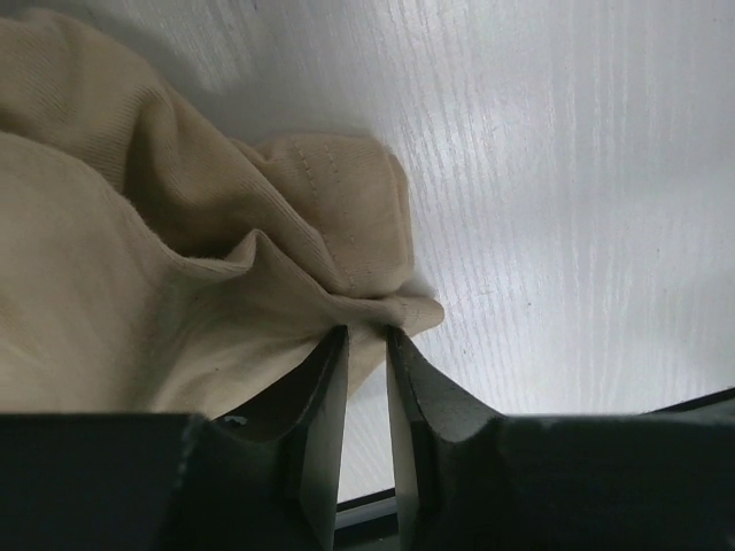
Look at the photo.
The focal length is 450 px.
Query: How far does the point at (280, 302) lie from the point of view of this shot?
Options: 12.7 cm | 26.5 cm
Result: 12.7 cm
Query: If you measured straight from the point at (482, 303) to the tan cloth @ (173, 264) with a ruler, what would you get?
Options: 2.1 cm | 1.0 cm | 4.4 cm | 9.3 cm
Result: 9.3 cm
Query: Check whether the point at (482, 303) lies at a greater depth than the point at (624, 180).
Options: Yes | No
Result: Yes
